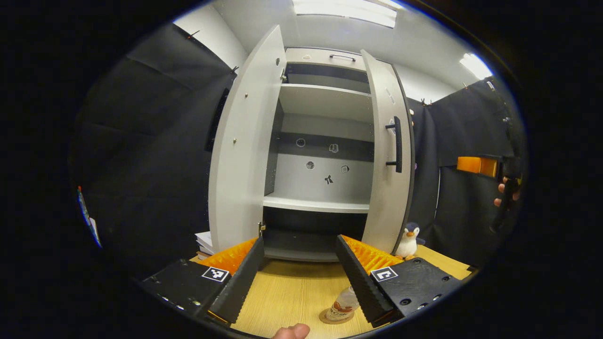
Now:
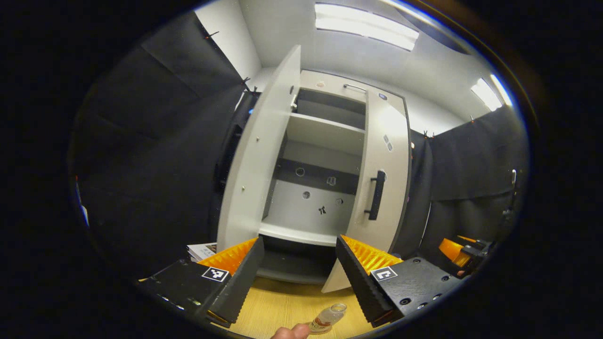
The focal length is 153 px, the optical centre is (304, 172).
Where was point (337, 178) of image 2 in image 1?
[339, 145]
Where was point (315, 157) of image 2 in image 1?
[314, 126]
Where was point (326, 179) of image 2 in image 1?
[328, 147]
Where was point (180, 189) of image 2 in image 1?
[184, 180]
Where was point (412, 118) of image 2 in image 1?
[407, 88]
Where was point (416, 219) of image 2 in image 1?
[427, 187]
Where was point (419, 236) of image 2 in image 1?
[432, 205]
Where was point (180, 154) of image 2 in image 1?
[180, 146]
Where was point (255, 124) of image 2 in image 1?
[243, 77]
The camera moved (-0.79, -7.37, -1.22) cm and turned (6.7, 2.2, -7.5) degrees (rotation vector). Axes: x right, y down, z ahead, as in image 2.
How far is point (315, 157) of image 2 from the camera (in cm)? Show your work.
In image 1: (314, 126)
Lens distortion: too large to triangulate
Depth ≈ 73.6 cm
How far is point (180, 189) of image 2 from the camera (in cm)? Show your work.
In image 1: (184, 180)
Lens distortion: too large to triangulate
Depth ≈ 64.9 cm
